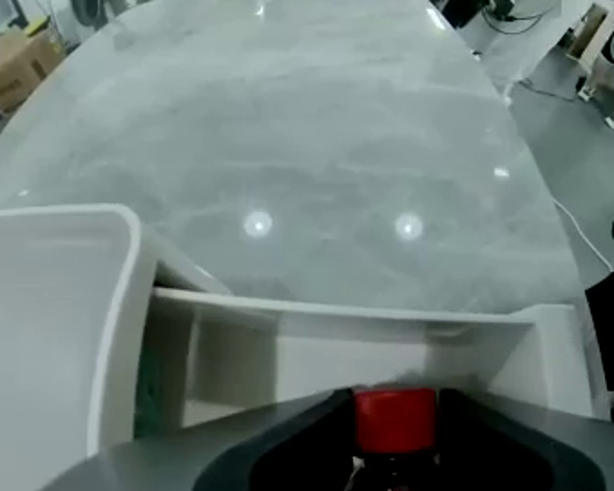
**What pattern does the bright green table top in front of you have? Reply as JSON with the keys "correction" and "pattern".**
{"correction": "The table top is grey, not bright green.", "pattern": "marbled"}

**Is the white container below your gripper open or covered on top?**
It is open on top.

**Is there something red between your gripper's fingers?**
Yes, there is a red object between them.

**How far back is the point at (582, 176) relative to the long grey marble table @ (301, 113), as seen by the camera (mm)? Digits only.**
858

